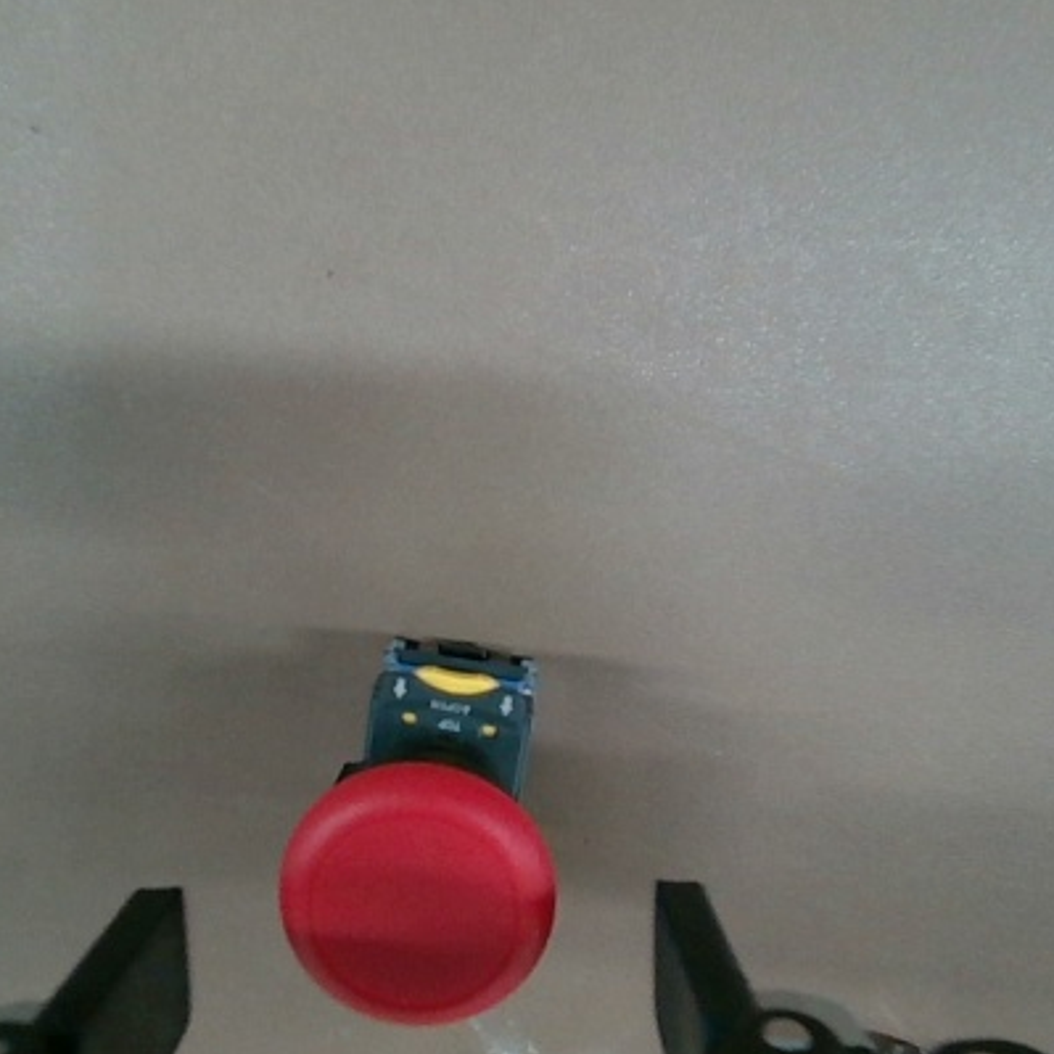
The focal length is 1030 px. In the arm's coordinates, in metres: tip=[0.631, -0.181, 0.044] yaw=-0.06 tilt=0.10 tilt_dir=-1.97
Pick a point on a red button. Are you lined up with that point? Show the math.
Red button: at (421, 894)
Where the gripper would land: (422, 926)
Offset right in the picture ≈ 0.003 m
Offset up in the picture ≈ 0.019 m
Picture right, in the arm's axes = (cos(yaw), sin(yaw)) = (cos(-0.06), sin(-0.06)) = (0.998, -0.060)
Picture up, in the arm's axes = (-sin(yaw), cos(yaw)) = (0.060, 0.998)
Move = offset right · picture right + offset up · picture up = 0.003 · (0.998, -0.060) + 0.019 · (0.060, 0.998) = (0.004, 0.019) m
Target = tip + move = (0.631, -0.181) + (0.004, 0.019) = (0.635, -0.162) m
Length of the move = √(0.004² + 0.019²) = 0.019 m
Lined up (within 0.02 m)? 0.019 < 0.02, so yes
